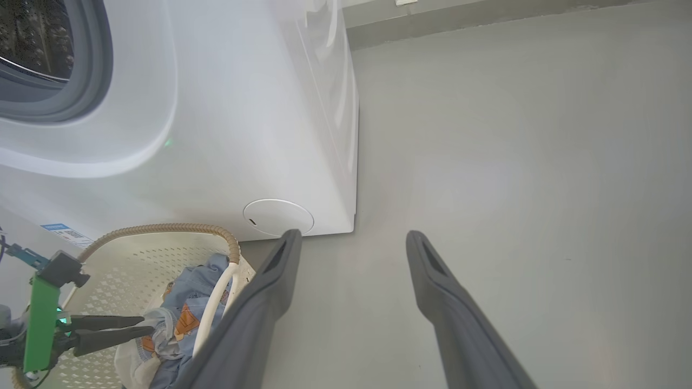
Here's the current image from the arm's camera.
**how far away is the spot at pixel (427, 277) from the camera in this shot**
3.1 in

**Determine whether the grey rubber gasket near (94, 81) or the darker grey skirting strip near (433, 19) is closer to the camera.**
the grey rubber gasket

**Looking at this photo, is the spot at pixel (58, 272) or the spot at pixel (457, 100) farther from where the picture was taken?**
the spot at pixel (457, 100)

